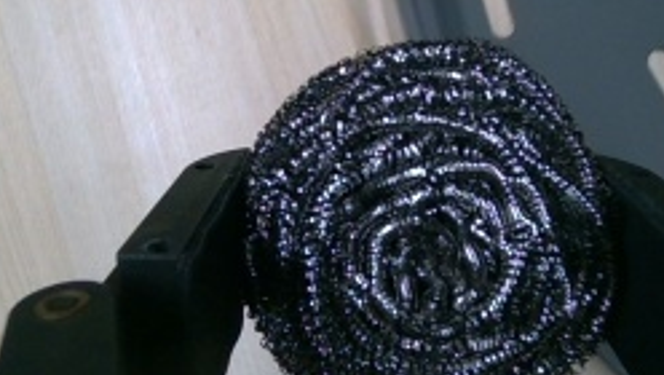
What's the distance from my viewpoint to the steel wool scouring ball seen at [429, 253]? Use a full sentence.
The distance from the camera to the steel wool scouring ball seen at [429, 253] comes out to 6.5 centimeters.

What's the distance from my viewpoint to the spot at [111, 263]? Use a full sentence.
The distance from the camera to the spot at [111, 263] comes out to 19.9 centimeters.

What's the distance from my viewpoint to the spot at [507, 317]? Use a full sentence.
The distance from the camera to the spot at [507, 317] comes out to 6.6 centimeters.

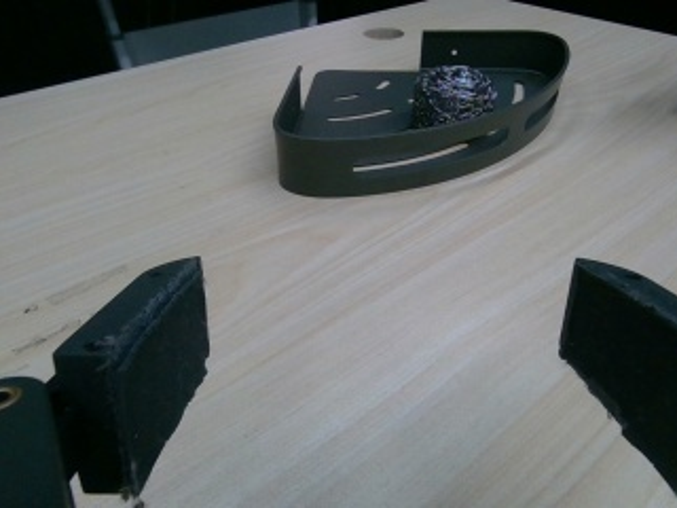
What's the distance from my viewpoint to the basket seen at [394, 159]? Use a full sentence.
The distance from the camera to the basket seen at [394, 159] comes out to 30.4 centimeters.

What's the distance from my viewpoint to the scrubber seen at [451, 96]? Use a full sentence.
The distance from the camera to the scrubber seen at [451, 96] comes out to 32.3 centimeters.

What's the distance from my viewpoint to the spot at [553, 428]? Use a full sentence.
The distance from the camera to the spot at [553, 428] comes out to 17.5 centimeters.

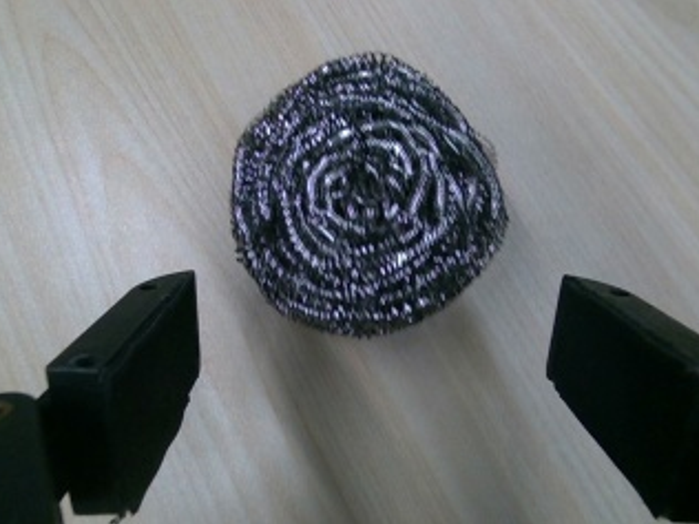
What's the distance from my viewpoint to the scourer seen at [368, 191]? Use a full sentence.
The distance from the camera to the scourer seen at [368, 191] comes out to 9.4 centimeters.

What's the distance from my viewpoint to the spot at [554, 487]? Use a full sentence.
The distance from the camera to the spot at [554, 487] comes out to 12.5 centimeters.

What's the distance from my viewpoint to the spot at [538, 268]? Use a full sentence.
The distance from the camera to the spot at [538, 268] comes out to 13.2 centimeters.

